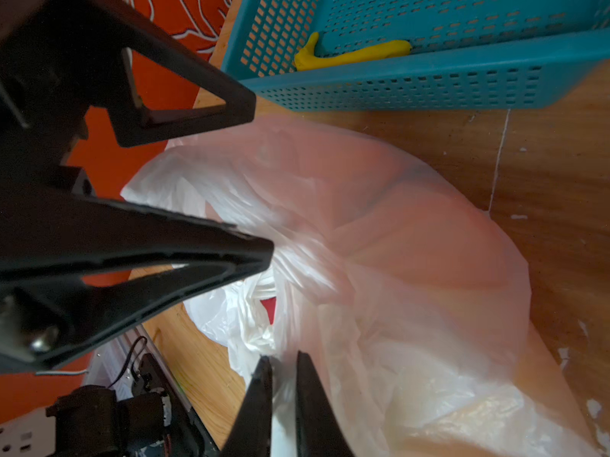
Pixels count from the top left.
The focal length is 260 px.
the point at [44, 436] vs the point at [151, 419] nearer camera: the point at [44, 436]
the point at [39, 416] distance to camera: 10.4 inches
measured depth of the point at [12, 337]: 2.4 inches
the point at [585, 135] range from camera: 8.0 inches
the point at [68, 47] distance from viewpoint: 3.6 inches
viewer distance to the point at [530, 43]: 5.4 inches
